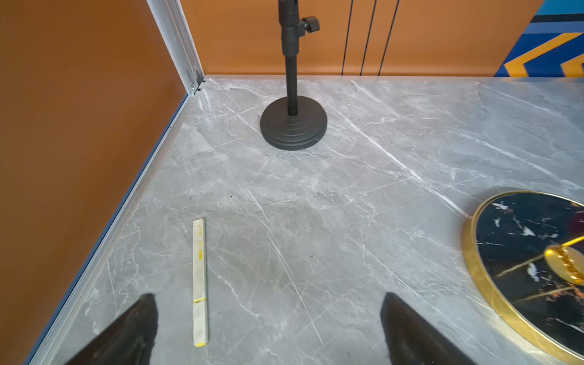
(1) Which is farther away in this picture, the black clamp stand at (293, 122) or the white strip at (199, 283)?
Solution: The black clamp stand
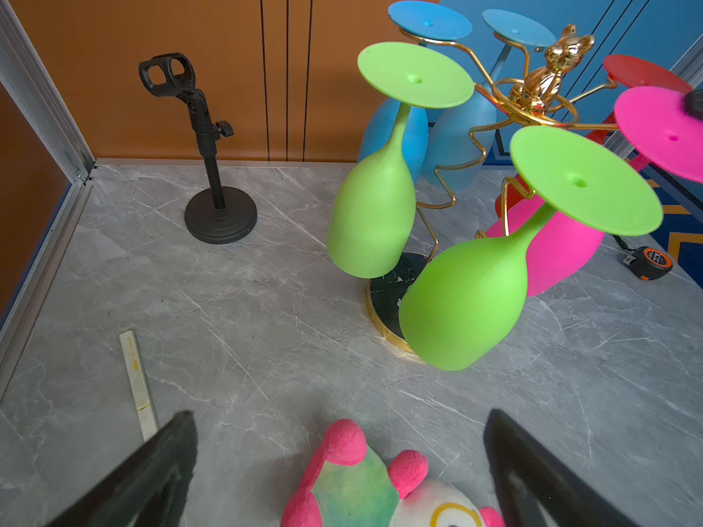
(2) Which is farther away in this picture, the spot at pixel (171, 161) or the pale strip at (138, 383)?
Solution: The spot at pixel (171, 161)
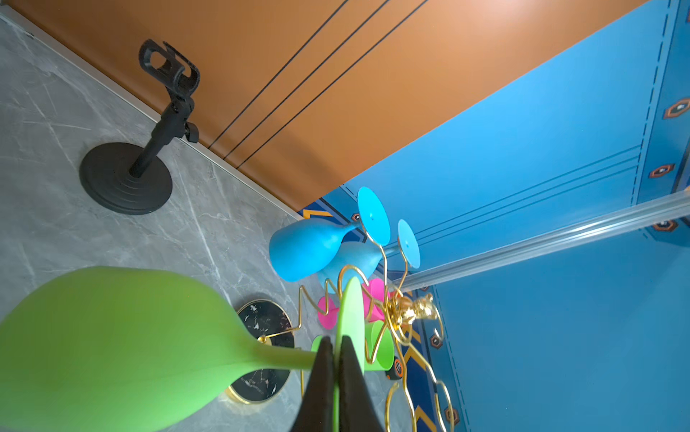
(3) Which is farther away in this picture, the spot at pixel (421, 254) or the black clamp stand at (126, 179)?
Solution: The spot at pixel (421, 254)
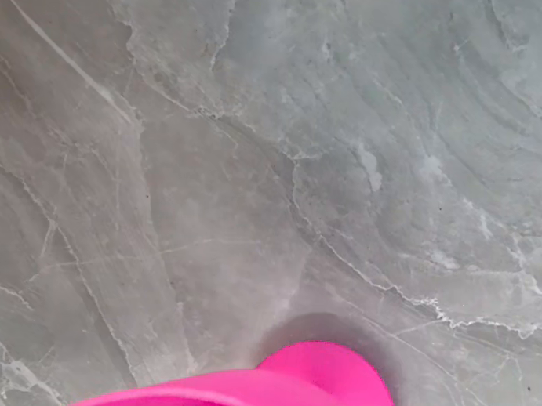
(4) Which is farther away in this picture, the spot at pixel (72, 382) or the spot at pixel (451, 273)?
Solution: The spot at pixel (72, 382)
